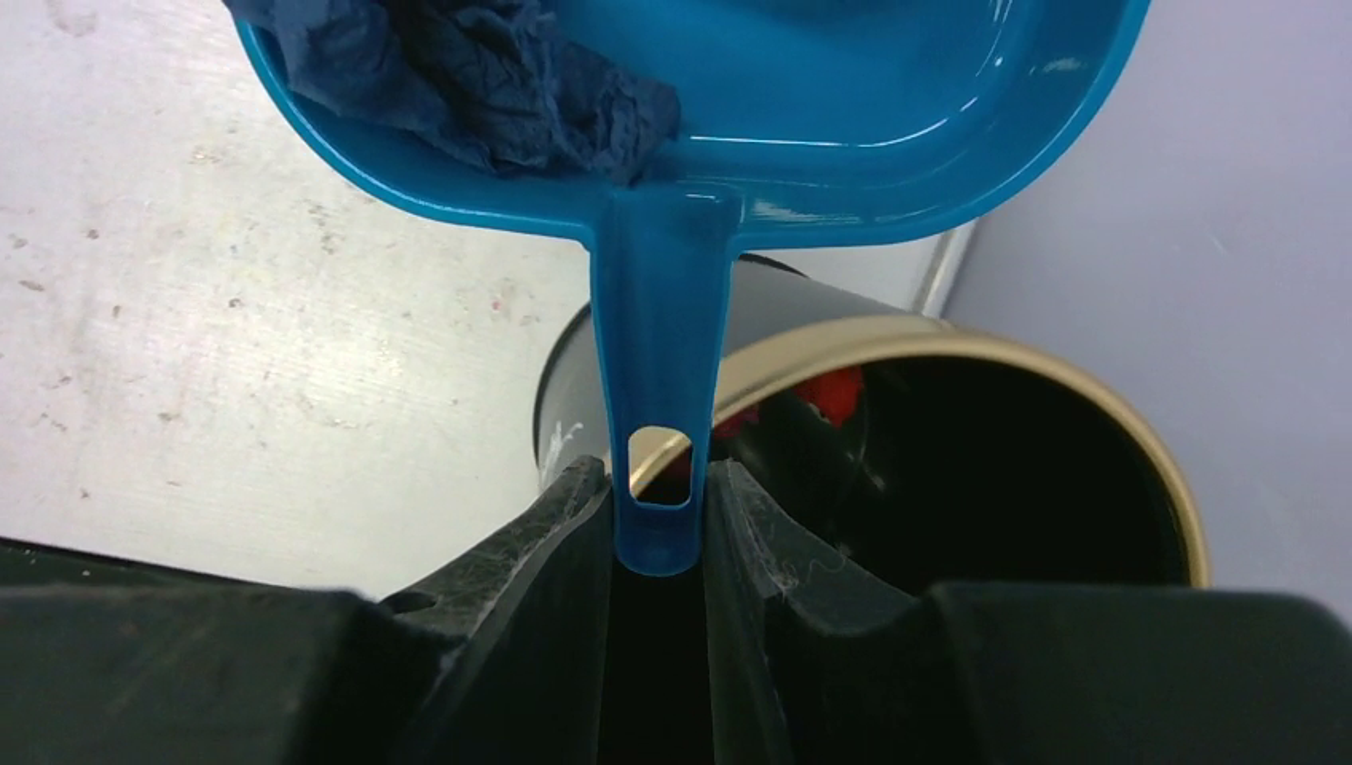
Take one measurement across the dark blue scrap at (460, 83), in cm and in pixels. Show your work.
True span ≈ 5.7 cm
Edges: (278, 71), (677, 99)
Apparent span = √((677 − 278)² + (99 − 71)²) = 400 px
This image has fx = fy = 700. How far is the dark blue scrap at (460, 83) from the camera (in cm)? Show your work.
Distance from the camera = focal length × true span ÷ apparent span = 700 × 5.7 ÷ 400 = 10.0 cm
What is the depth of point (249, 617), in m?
0.033
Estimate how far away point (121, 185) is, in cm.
37.7
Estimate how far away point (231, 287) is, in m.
0.399
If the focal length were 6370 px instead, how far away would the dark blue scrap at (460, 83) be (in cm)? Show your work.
Distance from the camera = focal length × true span ÷ apparent span = 6370 × 5.7 ÷ 400 = 90.8 cm
